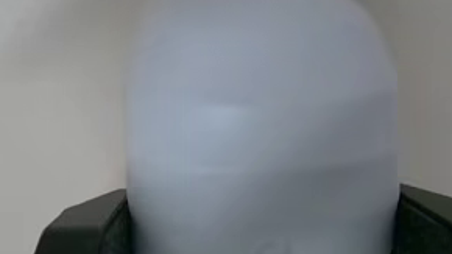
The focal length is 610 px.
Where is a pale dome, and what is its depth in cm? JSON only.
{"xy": [261, 130], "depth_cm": 7.7}
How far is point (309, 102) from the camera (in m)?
0.077
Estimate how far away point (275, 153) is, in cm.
7.7
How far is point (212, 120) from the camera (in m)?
0.078
